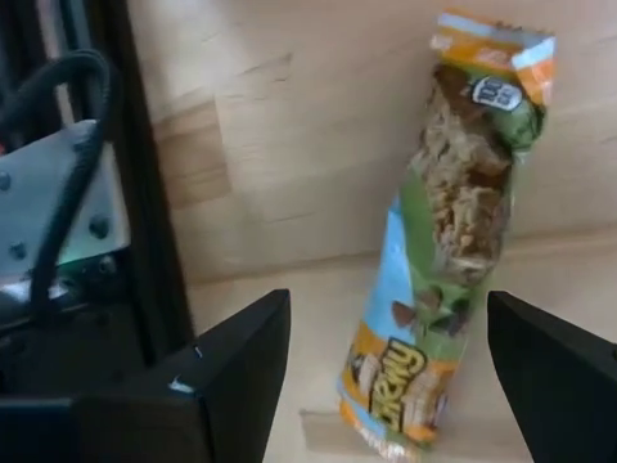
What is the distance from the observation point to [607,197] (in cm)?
10.9

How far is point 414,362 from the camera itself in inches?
4.84

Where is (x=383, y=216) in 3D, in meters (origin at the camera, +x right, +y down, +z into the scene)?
(0.026, -0.005, 0.140)

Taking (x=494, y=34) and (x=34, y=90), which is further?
(x=34, y=90)

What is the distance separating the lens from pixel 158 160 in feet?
0.597

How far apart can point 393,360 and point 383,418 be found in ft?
0.076

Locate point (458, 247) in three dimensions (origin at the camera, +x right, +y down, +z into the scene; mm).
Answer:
(40, 4, 107)

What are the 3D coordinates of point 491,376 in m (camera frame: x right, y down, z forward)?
(0.059, 0.047, 0.129)

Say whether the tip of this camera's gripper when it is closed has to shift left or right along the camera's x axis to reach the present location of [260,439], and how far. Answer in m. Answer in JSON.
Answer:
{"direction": "left", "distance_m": 0.031}

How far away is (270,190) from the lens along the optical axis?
0.158m

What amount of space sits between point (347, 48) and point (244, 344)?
105mm

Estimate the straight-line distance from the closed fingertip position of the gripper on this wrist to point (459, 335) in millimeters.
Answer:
26

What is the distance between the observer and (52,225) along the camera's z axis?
164mm

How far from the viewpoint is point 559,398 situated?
2.73 inches

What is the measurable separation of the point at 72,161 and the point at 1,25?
0.081 meters

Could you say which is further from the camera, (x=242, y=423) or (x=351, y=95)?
(x=351, y=95)

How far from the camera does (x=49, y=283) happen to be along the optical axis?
163 mm

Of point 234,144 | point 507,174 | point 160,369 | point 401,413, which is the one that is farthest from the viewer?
point 234,144

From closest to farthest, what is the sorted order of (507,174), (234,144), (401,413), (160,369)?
(160,369) < (507,174) < (401,413) < (234,144)

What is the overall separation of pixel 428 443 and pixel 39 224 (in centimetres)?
16.5

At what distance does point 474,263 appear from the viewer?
0.106 m

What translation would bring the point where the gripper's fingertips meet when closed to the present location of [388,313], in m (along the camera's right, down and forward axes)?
(0.003, 0.005, 0.017)

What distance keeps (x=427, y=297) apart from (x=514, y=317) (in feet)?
0.107

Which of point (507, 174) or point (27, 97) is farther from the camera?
point (27, 97)

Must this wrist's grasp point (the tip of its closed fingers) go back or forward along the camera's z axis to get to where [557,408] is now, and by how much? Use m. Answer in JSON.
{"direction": "back", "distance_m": 0.038}

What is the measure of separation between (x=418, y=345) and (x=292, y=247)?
0.195 ft

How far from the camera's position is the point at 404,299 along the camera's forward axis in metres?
0.120
